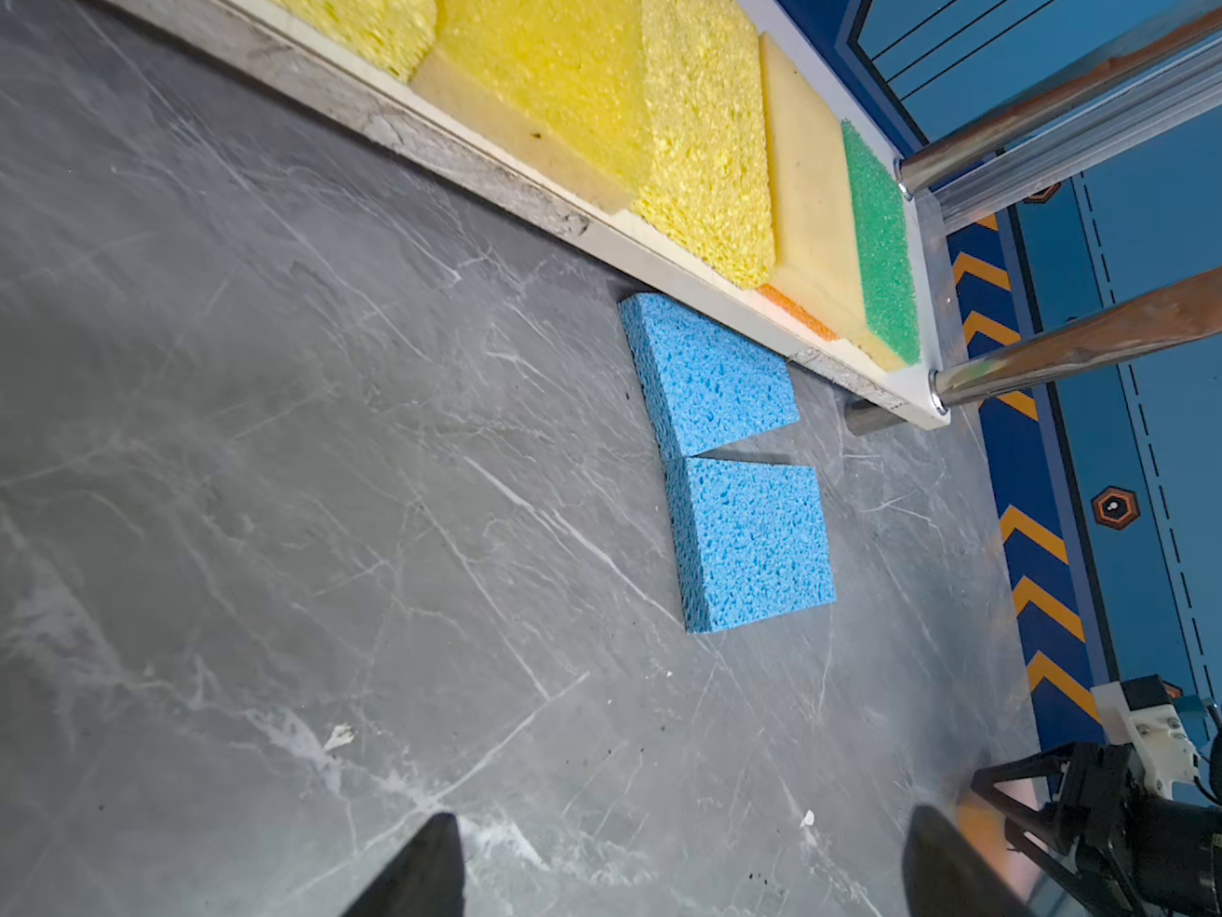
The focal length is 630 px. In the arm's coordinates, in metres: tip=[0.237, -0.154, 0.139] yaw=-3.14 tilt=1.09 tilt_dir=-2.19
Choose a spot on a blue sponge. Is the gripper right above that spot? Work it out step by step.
Blue sponge: pixel (718, 388)
Going straight down, the gripper lands at: (333, 798)
Error right in the image: about 0.152 m
Error up in the image: about 0.173 m
Image right, in the arm's axes = (cos(yaw), sin(yaw)) = (cos(-3.14), sin(-3.14)) = (-1.000, -0.002)
Image up, in the arm's axes = (-sin(yaw), cos(yaw)) = (0.002, -1.000)
Move = error right * image right + error up * image up = 0.152 * (-1.000, -0.002) + 0.173 * (0.002, -1.000) = (-0.152, -0.173) m
New position = tip + move = (0.237, -0.154) + (-0.152, -0.173) = (0.085, -0.327) m
Length of the move = sqrt((-0.152)^2 + (-0.173)^2) = 0.230 m
Lined up (within 0.02 m)? 0.230 >= 0.02, so no
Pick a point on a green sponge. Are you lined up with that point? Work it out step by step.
Green sponge: pixel (892, 310)
Going straight down, the gripper lands at: (333, 798)
Error right in the image: about 0.211 m
Error up in the image: about 0.214 m
Image right, in the arm's axes = (cos(yaw), sin(yaw)) = (cos(-3.14), sin(-3.14)) = (-1.000, -0.002)
Image up, in the arm's axes = (-sin(yaw), cos(yaw)) = (0.002, -1.000)
Move = error right * image right + error up * image up = 0.211 * (-1.000, -0.002) + 0.214 * (0.002, -1.000) = (-0.211, -0.214) m
New position = tip + move = (0.237, -0.154) + (-0.211, -0.214) = (0.026, -0.368) m
Length of the move = sqrt((-0.211)^2 + (-0.214)^2) = 0.301 m
Lined up (within 0.02 m)? 0.301 >= 0.02, so no
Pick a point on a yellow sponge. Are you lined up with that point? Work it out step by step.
Yellow sponge: pixel (532, 70)
Going straight down, the gripper lands at: (333, 798)
Error right in the image: about -0.015 m, after correcting for the viewing angle (in raw pixels, the point is right of the landing spot)
Error up in the image: about 0.169 m
Image right, in the arm's axes = (cos(yaw), sin(yaw)) = (cos(-3.14), sin(-3.14)) = (-1.000, -0.002)
Image up, in the arm's axes = (-sin(yaw), cos(yaw)) = (0.002, -1.000)
Move = error right * image right + error up * image up = -0.015 * (-1.000, -0.002) + 0.169 * (0.002, -1.000) = (0.015, -0.169) m
New position = tip + move = (0.237, -0.154) + (0.015, -0.169) = (0.252, -0.323) m
Length of the move = sqrt(0.015^2 + (-0.169)^2) = 0.170 m
Lined up (within 0.02 m)? 0.170 >= 0.02, so no
